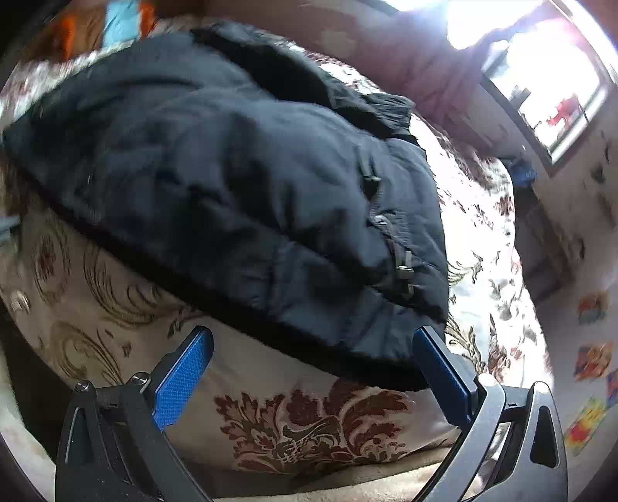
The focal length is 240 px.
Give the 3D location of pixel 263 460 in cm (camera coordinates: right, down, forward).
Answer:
(-3.6, 15.2, 13.0)

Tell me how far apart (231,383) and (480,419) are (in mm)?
148

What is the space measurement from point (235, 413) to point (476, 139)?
5.278 ft

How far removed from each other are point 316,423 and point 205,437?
0.274ft

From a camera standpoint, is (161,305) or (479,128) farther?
(479,128)

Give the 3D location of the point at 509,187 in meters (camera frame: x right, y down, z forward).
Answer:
(0.963, -0.352, 0.810)

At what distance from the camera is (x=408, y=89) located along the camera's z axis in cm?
94.0

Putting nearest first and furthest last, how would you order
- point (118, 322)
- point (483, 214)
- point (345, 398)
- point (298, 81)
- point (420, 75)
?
point (118, 322) → point (345, 398) → point (298, 81) → point (483, 214) → point (420, 75)

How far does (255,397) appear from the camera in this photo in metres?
0.14

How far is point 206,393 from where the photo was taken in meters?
0.13

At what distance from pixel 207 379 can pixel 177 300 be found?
59mm

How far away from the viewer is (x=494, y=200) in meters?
0.83

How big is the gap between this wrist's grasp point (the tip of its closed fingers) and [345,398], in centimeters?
7.8

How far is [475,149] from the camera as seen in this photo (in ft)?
3.29

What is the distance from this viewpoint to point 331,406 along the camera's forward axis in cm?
15.4

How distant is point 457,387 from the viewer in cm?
6.5

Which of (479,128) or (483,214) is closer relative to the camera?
(483,214)

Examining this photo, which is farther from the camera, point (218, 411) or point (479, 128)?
point (479, 128)

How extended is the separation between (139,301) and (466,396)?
0.618ft

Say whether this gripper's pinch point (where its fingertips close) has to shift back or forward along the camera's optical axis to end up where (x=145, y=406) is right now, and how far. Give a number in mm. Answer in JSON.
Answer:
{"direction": "back", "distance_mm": 81}

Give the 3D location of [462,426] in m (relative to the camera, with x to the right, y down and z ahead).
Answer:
(0.053, 0.059, 0.055)

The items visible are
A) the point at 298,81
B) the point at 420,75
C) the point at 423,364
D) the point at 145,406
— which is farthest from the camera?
the point at 420,75

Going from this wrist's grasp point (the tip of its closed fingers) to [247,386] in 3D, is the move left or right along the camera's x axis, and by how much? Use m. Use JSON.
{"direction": "left", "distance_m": 0.045}

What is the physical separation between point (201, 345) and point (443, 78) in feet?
4.70

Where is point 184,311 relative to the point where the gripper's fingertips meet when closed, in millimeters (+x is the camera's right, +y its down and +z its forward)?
(-90, 0, 16)

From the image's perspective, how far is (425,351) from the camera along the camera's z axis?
0.313 feet

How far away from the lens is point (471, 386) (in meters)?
0.06
